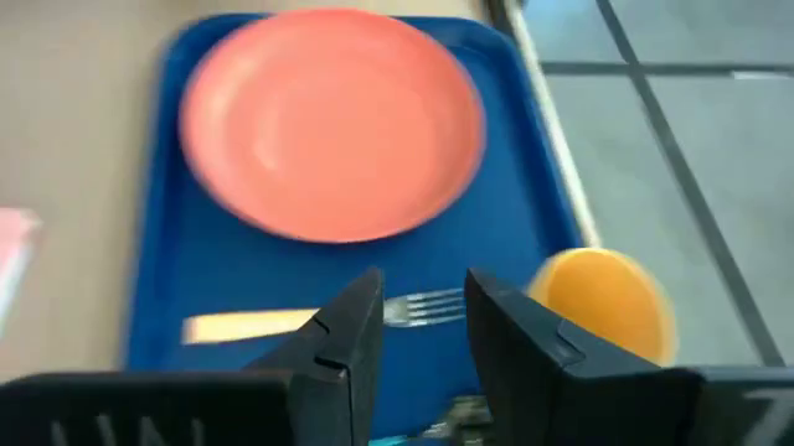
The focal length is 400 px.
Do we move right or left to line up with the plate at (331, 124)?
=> left
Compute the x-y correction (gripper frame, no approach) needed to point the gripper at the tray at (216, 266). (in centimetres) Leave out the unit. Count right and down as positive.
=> -14.9, 8.8
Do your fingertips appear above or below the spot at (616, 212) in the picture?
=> below
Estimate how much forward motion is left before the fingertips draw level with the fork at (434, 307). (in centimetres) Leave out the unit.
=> 17.9
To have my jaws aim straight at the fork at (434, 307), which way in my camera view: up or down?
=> down
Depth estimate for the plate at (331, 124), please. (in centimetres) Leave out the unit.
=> 37.9
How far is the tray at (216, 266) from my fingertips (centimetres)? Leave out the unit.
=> 25.2
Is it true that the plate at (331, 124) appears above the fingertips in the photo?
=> yes
